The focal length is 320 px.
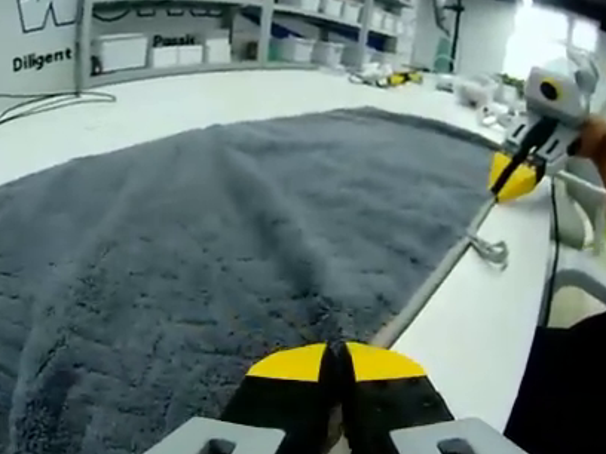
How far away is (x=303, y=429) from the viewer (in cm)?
6.4

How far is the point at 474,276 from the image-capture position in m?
0.175

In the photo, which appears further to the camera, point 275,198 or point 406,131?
point 406,131

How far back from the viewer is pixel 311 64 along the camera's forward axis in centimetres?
295.8

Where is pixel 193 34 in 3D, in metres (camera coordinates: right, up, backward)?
(-1.068, 1.754, -2.418)

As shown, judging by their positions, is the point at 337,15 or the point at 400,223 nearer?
the point at 400,223

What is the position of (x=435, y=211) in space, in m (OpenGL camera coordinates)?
(0.105, 0.012, -0.233)

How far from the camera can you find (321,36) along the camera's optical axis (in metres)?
3.538

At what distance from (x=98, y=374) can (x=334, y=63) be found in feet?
12.218

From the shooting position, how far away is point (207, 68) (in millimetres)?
2275

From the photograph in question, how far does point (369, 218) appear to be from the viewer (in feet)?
0.719

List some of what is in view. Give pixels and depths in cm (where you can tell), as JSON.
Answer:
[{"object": "cable", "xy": [17, 112]}, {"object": "white table", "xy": [484, 327], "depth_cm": 13.9}, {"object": "grey towel", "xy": [195, 238], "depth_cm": 18.2}]

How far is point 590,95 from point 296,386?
0.382 meters

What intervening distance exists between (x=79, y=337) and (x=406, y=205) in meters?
0.235

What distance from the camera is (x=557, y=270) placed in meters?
0.323

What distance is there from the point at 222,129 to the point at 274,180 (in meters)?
0.161

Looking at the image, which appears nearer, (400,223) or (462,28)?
(400,223)

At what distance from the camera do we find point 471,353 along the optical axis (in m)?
0.125
